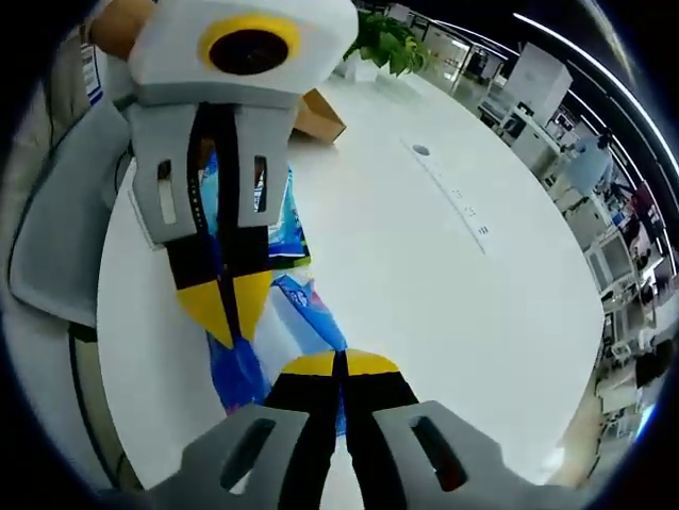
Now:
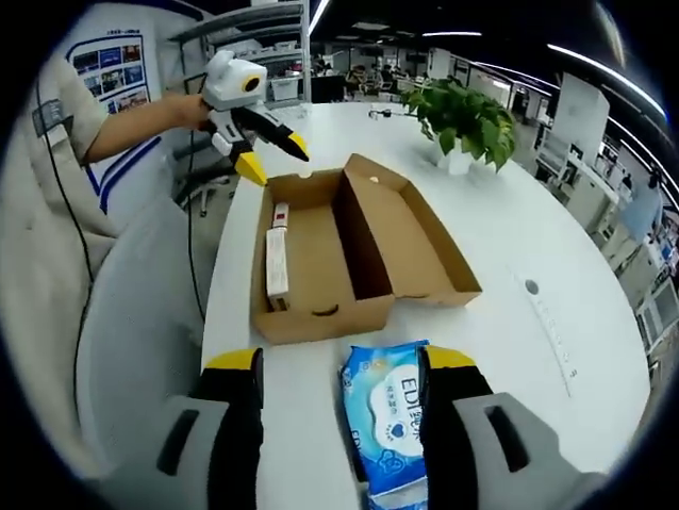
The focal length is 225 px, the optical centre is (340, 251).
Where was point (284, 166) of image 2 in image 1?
hidden
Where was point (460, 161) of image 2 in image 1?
[365, 70]
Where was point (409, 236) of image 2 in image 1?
hidden
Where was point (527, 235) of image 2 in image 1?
[426, 124]
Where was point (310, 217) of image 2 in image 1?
hidden
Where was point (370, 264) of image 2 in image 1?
hidden
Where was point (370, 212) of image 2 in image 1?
hidden
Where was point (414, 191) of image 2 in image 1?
hidden
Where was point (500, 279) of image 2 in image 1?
[382, 138]
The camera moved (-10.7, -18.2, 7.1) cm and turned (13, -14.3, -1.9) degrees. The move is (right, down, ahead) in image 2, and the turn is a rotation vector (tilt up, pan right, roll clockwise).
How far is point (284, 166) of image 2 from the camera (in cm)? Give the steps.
In image 1: hidden, so can't triangulate
Depth by eye ≈ 63.0 cm
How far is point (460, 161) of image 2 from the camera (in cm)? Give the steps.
In image 1: (365, 70)
Lens distortion: too large to triangulate
Depth by eye ≈ 58.2 cm
